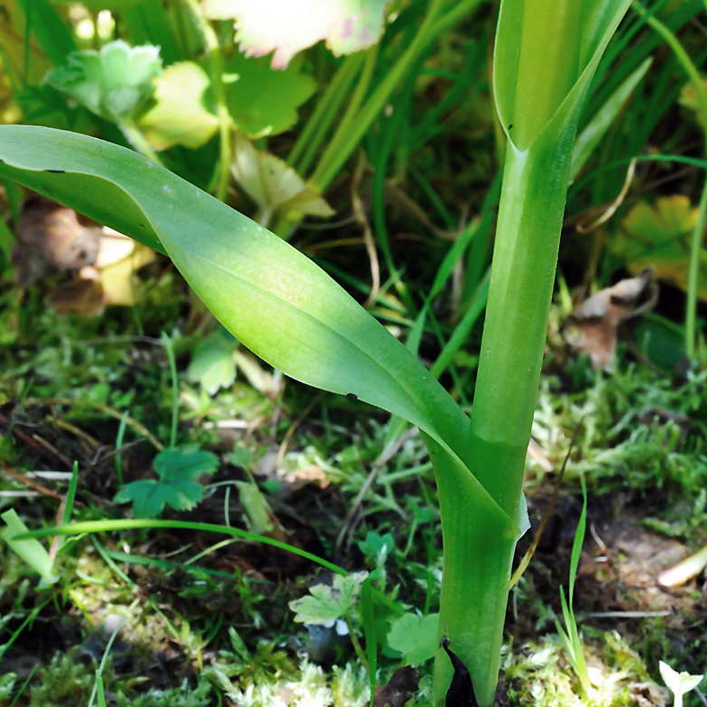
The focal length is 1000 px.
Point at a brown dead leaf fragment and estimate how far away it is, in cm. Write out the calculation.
Position in the image: (78, 252)
Endpoints: (18, 225), (135, 292)
Span in pixels = √((135 - 18)² + (292 - 225)²) = 135 px
Actual span ≈ 3.3 cm
Depth = focal length × actual span / span in pixels = 1000 × 3.3 / 135 = 24.4 cm
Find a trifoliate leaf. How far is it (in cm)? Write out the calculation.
Position in the image: (109, 78)
Endpoints: (47, 82), (161, 71)
Span in pixels = √((161 - 47)² + (82 - 71)²) = 115 px
Actual span ≈ 2.4 cm
Depth = focal length × actual span / span in pixels = 1000 × 2.4 / 115 = 20.9 cm
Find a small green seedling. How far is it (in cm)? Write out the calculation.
Position in the image: (170, 482)
Endpoints: (117, 503), (215, 455)
Span in pixels = √((215 - 117)² + (503 - 455)²) = 109 px
Actual span ≈ 2.1 cm
Depth = focal length × actual span / span in pixels = 1000 × 2.1 / 109 = 19.3 cm
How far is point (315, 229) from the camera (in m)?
0.266
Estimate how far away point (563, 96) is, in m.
0.139
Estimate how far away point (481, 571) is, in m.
0.149
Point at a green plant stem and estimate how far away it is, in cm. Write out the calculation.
Position in the image: (518, 316)
Endpoints: (494, 498), (542, 141)
Span in pixels = √((542 - 494)² + (498 - 141)²) = 360 px
Actual span ≈ 5.2 cm
Depth = focal length × actual span / span in pixels = 1000 × 5.2 / 360 = 14.4 cm
